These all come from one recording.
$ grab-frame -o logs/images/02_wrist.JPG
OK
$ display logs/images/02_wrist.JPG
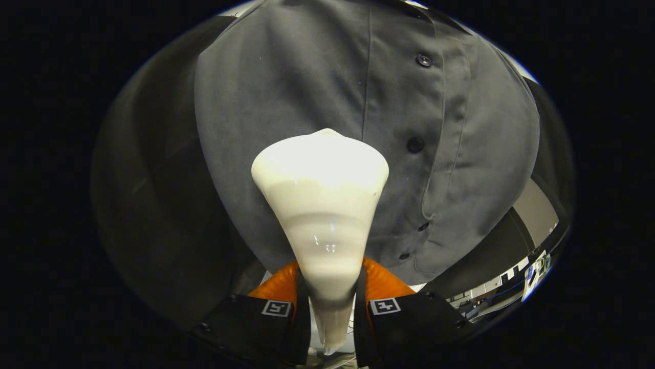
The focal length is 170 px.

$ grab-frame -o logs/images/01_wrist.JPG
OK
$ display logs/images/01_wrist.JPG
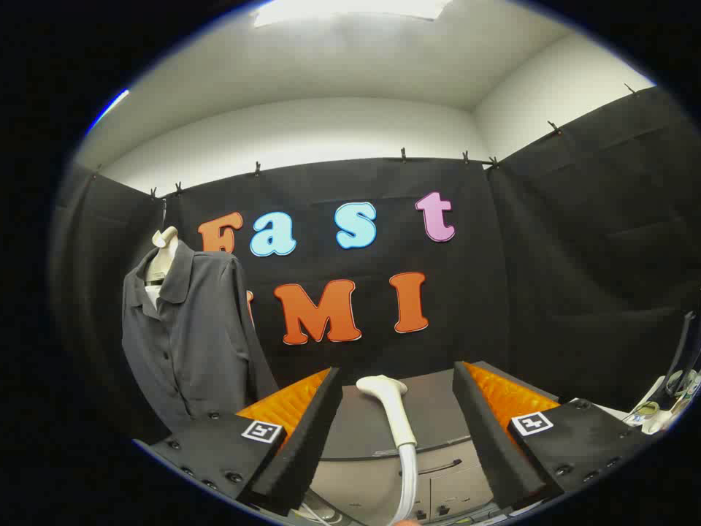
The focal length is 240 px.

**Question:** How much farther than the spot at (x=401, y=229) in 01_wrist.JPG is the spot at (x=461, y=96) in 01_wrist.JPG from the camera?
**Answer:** 201 mm.

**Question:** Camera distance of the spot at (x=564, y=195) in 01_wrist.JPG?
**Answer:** 722 mm.

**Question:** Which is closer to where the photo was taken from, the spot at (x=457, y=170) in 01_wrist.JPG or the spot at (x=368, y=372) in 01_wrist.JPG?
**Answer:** The spot at (x=368, y=372) in 01_wrist.JPG.

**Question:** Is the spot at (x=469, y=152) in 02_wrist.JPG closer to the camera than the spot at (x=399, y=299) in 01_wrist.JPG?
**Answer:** Yes.

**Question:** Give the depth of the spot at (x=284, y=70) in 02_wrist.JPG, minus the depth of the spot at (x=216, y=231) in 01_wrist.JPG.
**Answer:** -1008 mm.

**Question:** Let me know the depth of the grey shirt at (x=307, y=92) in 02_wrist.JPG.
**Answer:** 118 mm.

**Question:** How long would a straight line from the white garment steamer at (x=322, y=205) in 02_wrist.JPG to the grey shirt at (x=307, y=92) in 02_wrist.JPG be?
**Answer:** 108 mm.

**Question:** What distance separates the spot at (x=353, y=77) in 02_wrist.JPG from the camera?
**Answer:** 108 mm.

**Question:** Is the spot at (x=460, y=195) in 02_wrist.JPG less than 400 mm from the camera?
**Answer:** Yes.

